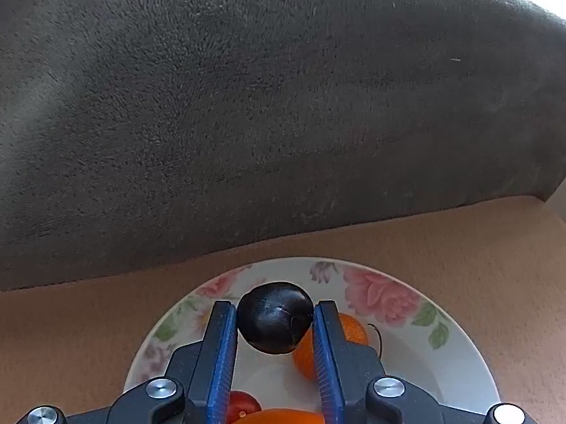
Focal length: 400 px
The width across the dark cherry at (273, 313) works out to 2 cm.
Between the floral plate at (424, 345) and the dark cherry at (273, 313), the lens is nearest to the dark cherry.
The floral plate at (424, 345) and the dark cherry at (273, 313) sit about 12 cm from each other.
